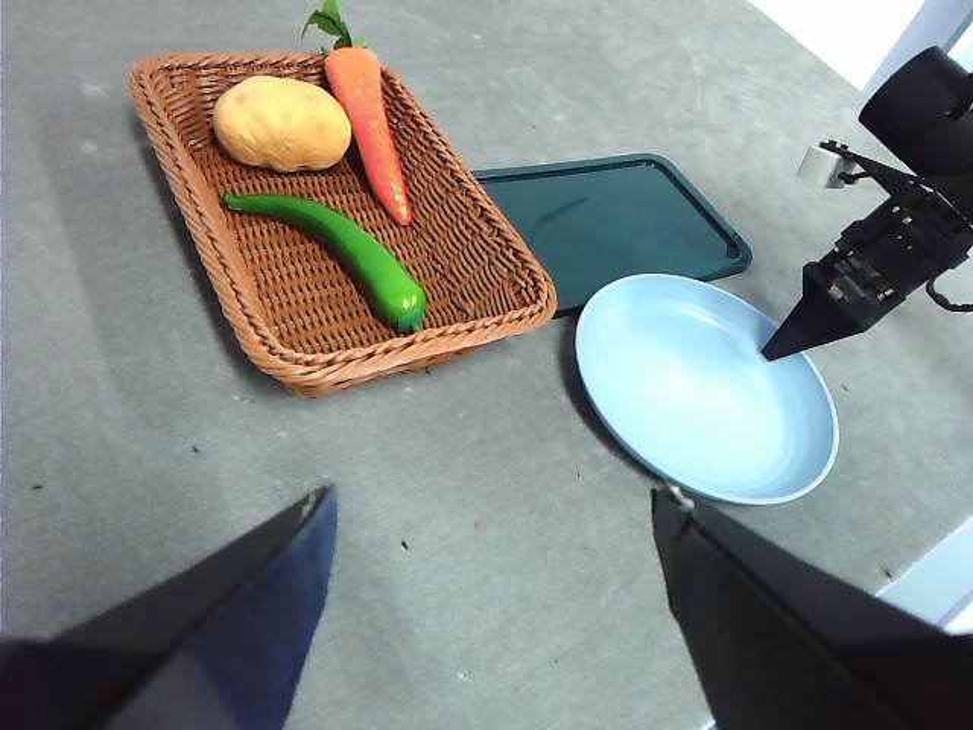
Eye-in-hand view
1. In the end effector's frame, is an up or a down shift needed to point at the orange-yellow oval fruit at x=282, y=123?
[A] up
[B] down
A
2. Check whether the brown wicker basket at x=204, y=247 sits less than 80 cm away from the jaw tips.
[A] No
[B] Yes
B
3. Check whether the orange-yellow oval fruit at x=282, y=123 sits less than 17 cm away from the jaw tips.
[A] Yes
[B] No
B
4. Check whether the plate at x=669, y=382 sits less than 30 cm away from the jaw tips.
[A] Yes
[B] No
B
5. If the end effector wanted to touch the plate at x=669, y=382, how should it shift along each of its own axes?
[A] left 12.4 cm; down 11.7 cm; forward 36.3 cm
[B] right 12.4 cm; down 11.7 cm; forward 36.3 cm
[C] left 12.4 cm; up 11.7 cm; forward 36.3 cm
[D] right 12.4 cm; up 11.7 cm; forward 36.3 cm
B
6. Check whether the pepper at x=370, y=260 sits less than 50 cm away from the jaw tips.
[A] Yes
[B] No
A
